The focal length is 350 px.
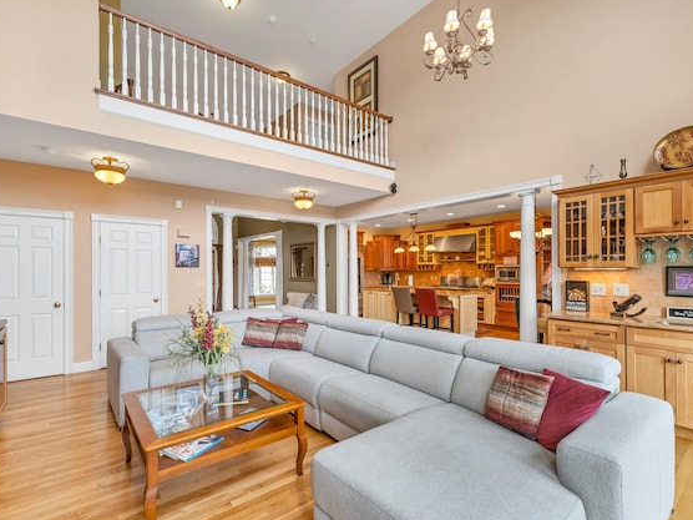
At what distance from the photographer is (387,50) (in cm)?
610

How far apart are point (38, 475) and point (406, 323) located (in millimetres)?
6694

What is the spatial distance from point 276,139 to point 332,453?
12.4 feet

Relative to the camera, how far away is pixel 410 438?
1.79 metres

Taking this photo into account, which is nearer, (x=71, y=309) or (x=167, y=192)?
(x=71, y=309)

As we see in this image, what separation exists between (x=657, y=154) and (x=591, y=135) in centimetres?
67

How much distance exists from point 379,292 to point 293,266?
2.22 metres

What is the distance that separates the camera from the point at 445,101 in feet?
16.8

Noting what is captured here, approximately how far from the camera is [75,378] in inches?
162

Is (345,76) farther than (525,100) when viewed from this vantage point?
Yes

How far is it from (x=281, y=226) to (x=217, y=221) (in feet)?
6.45

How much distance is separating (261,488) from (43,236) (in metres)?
4.18

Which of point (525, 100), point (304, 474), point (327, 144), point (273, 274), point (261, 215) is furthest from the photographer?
point (273, 274)

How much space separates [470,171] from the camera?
190 inches

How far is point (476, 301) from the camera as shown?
25.1ft

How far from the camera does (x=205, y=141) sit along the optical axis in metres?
3.84

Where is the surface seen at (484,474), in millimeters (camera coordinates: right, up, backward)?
(565, -885, -1487)

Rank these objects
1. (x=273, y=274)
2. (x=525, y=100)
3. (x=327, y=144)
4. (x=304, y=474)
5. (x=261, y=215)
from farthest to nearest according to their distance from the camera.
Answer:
(x=273, y=274), (x=261, y=215), (x=327, y=144), (x=525, y=100), (x=304, y=474)

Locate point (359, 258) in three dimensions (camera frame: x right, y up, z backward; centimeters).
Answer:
(35, 3, -988)

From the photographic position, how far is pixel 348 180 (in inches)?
208

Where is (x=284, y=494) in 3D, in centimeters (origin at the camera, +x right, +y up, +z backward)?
(-36, -137, -204)

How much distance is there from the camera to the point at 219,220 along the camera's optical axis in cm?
956
